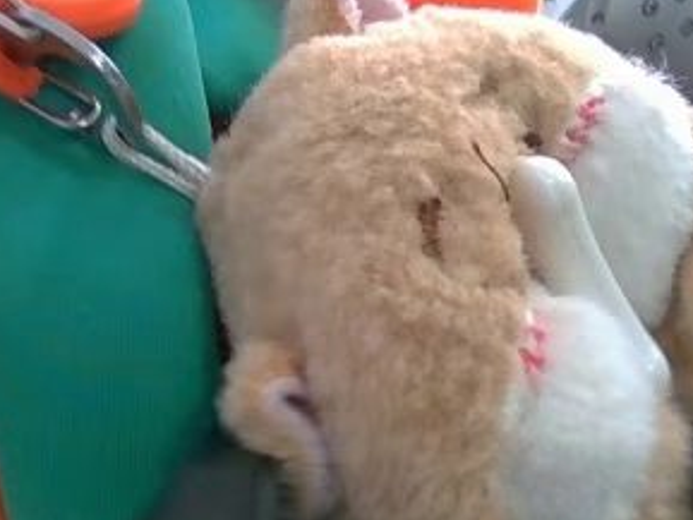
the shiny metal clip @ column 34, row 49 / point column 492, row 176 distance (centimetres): 4.3
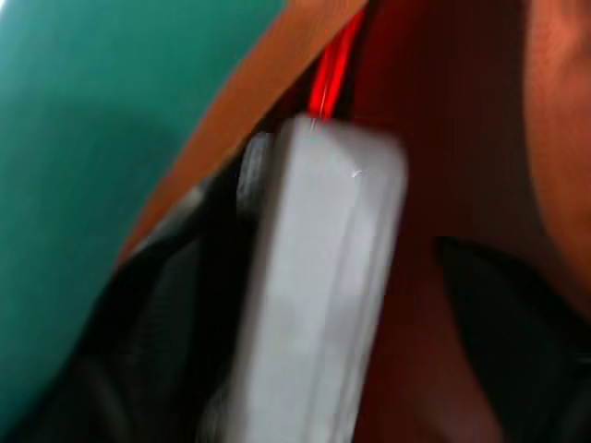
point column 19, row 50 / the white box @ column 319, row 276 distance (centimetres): 7.2
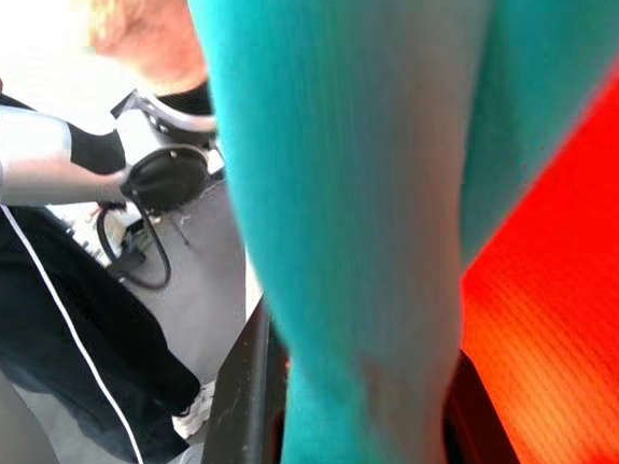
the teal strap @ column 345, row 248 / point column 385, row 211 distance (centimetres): 0.8
